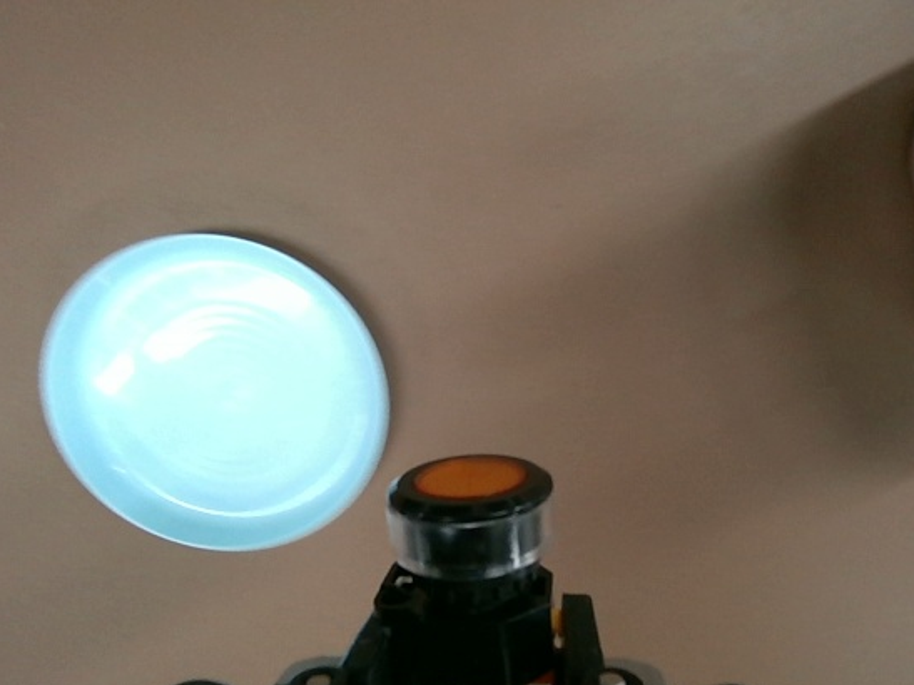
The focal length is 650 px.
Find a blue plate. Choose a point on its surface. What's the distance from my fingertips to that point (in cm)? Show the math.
Where the fingertips would meet: pixel (482, 653), depth ≈ 16.4 cm
Blue plate: pixel (214, 385), depth ≈ 37.3 cm
Ahead = object depth − fingertip depth = 37.3 − 16.4 = 20.9 cm
Right of the fingertips ≈ -16.8 cm
Down from the fingertips ≈ -7.6 cm
Straight-line distance = √(ahead² + right² + down²) = √(20.9² + (-16.8)² + (-7.6)²) = 27.9 cm
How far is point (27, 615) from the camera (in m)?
0.41
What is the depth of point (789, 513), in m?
0.45
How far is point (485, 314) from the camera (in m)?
0.39
